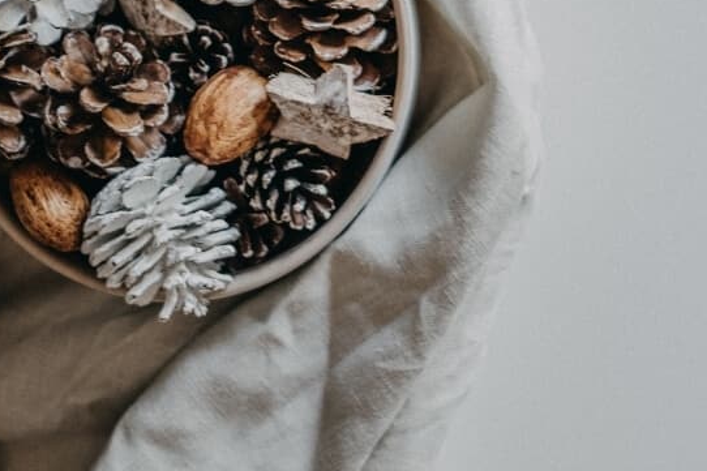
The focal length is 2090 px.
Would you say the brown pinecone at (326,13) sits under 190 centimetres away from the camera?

yes

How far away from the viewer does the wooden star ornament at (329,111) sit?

The camera is 76.1 centimetres from the wooden star ornament at (329,111).

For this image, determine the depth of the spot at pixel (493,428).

It's 88.2 centimetres away.

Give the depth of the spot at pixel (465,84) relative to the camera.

I'd estimate 82.5 centimetres.

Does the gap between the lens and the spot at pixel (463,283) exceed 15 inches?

yes

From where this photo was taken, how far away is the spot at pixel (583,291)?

Maybe 88.0 centimetres.

